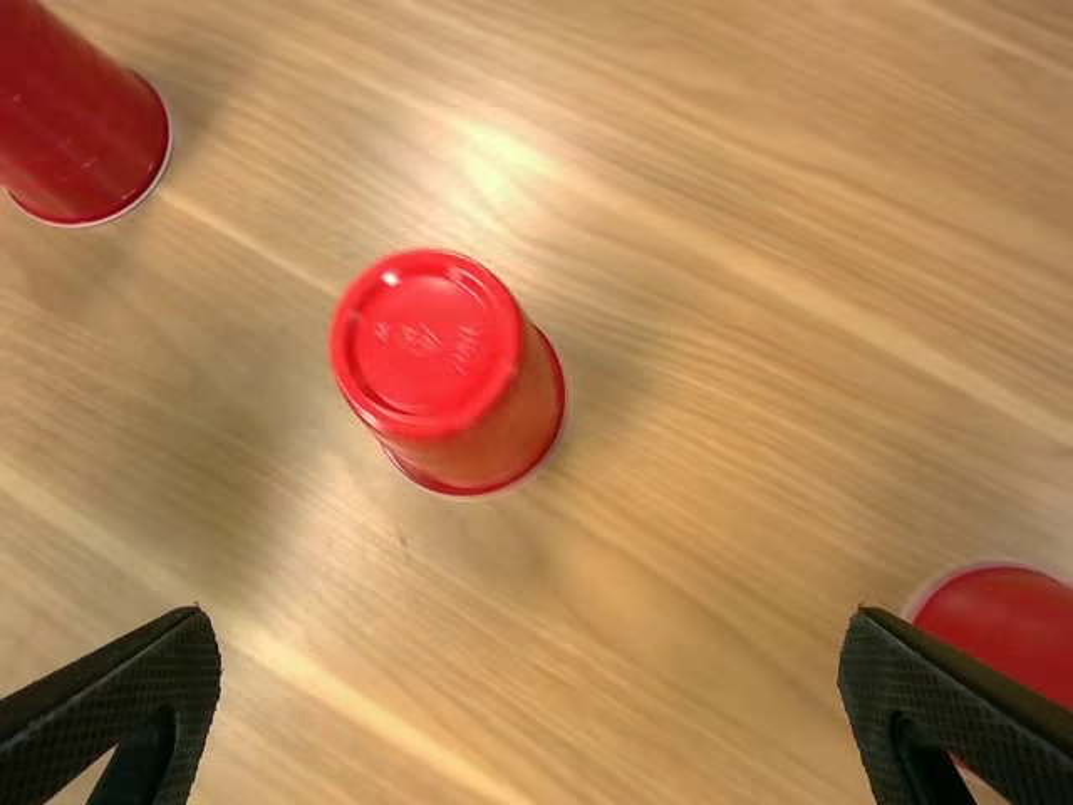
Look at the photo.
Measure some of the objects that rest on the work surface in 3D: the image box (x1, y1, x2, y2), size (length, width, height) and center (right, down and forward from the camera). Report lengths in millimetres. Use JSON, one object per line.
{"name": "red plastic cup", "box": [330, 250, 565, 496], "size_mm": [75, 73, 113], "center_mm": [-25, -5, 260]}

